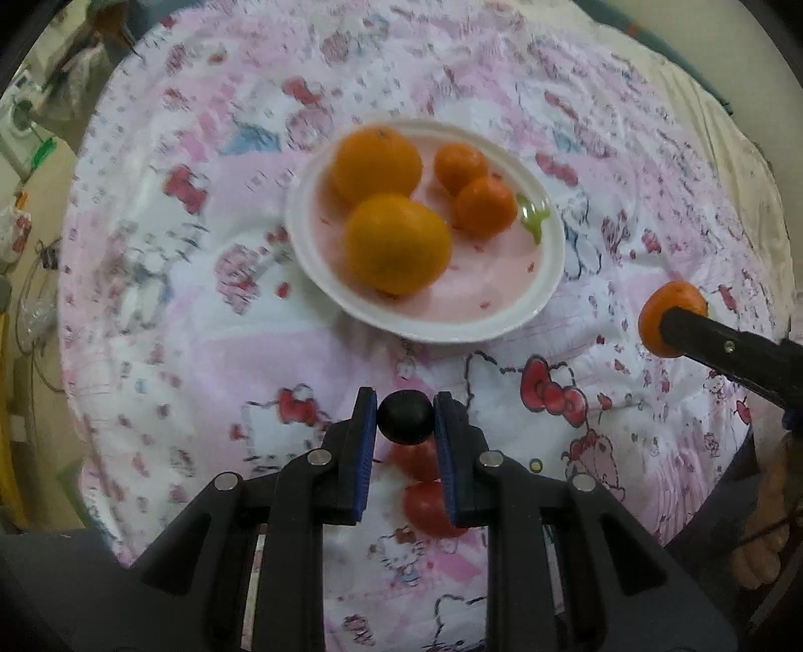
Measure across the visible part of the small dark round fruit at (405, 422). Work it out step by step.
Actual size ≈ 2.2 cm
Edges: (405, 389), (405, 445)
Apparent size = 445 - 389 = 56 px
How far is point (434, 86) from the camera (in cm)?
25.8
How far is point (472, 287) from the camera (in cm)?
20.6
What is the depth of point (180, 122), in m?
0.186
